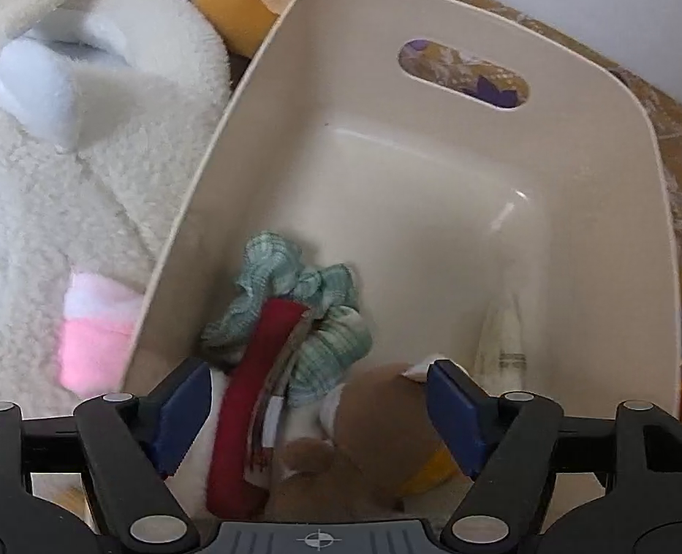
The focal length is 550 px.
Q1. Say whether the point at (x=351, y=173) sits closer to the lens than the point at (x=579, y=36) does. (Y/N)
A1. Y

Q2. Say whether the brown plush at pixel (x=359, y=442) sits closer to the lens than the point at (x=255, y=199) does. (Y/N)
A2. Y

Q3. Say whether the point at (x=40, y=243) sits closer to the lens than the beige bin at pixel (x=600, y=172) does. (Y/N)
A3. Y

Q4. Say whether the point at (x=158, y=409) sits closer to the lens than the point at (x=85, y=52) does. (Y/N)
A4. Y

